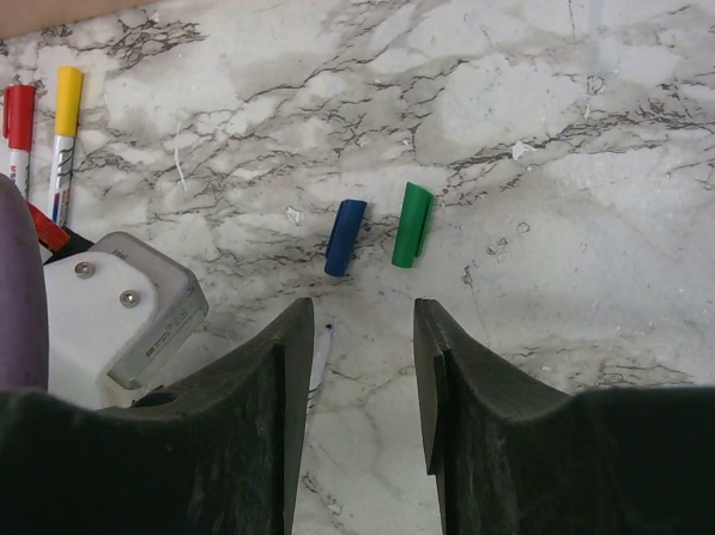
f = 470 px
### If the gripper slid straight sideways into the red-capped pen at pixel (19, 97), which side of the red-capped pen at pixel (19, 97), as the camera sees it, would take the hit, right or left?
Right

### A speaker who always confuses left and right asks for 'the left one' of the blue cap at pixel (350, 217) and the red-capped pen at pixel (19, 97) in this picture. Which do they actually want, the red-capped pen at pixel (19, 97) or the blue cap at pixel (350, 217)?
The blue cap

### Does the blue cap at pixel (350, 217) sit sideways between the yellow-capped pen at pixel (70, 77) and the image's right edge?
Yes

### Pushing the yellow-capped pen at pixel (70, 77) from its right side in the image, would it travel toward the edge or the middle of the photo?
The edge

